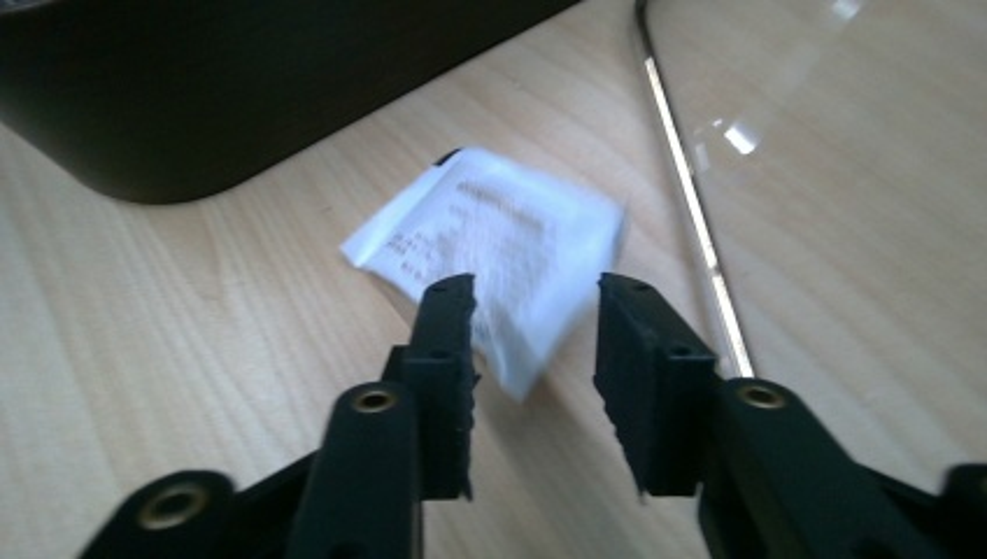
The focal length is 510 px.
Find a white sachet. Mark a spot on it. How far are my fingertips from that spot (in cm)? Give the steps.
Where the fingertips would meet: pixel (532, 309), depth ≈ 11.2 cm
White sachet: pixel (487, 220), depth ≈ 14.2 cm
Ahead = object depth - fingertip depth = 14.2 - 11.2 = 3.0 cm
Right of the fingertips ≈ -1.0 cm
Down from the fingertips ≈ -2.3 cm
Straight-line distance = sqrt(ahead^2 + right^2 + down^2) = sqrt(3.0^2 + (-1.0)^2 + (-2.3)^2) = 3.9 cm
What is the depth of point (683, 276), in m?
0.137
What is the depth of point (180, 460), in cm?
12.1
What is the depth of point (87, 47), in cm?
10.3
